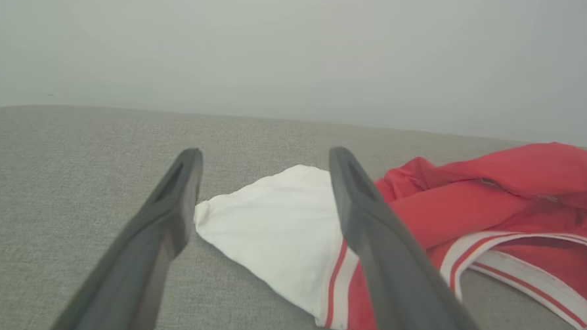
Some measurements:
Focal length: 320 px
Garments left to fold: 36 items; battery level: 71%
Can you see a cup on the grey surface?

No, there is no cup on the grey surface.

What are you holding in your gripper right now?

I'm not holding anything, as my gripper is open.

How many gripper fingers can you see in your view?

I can see two gripper fingers.

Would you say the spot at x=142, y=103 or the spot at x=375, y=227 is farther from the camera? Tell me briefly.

The spot at x=142, y=103, it's more distant.

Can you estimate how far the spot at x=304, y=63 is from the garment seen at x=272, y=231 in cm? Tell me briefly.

That's roughly 40 centimeters.

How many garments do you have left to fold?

I have 36 items left to fold.

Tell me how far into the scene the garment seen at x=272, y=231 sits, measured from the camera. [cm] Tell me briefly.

About 24 centimeters from the camera.

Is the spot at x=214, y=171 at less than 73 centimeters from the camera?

yes

